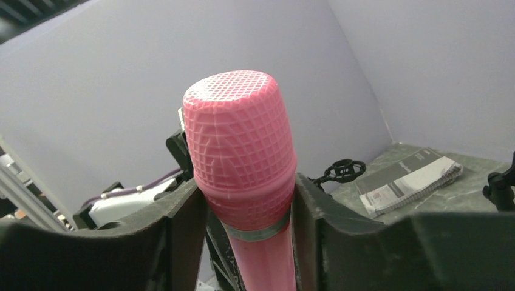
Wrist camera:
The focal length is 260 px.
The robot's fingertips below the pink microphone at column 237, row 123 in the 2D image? yes
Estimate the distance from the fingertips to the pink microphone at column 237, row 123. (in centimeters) 6.1
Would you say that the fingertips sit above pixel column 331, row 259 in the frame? yes
